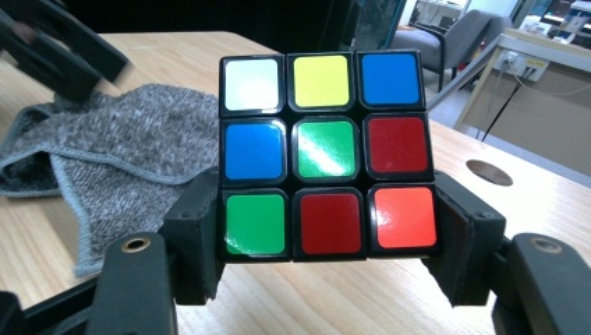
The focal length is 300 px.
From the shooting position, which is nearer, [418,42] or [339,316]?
[339,316]

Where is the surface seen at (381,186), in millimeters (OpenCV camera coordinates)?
(23, 5, 81)

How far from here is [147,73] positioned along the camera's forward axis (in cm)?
38.0

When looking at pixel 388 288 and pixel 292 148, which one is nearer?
pixel 292 148

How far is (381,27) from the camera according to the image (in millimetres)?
1700

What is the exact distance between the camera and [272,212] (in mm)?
79

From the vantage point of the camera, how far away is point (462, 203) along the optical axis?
74 millimetres

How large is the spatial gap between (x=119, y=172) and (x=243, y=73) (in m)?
0.14

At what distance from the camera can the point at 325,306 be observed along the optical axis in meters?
0.16

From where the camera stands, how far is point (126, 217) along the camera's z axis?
17.7 cm

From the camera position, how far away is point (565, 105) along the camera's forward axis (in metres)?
1.17

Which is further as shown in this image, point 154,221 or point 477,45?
point 477,45

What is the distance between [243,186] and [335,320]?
0.372ft

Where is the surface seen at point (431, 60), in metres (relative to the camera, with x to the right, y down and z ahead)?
(1.283, -0.999, 2.831)

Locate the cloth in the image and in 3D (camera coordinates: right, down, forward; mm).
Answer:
(131,138), at (-105, -18, 194)

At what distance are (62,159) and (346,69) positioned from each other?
0.579 feet

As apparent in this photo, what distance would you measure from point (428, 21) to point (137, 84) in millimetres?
6031

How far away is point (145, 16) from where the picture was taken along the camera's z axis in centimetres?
102.6

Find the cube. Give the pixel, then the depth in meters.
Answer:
(325, 158), 0.083 meters
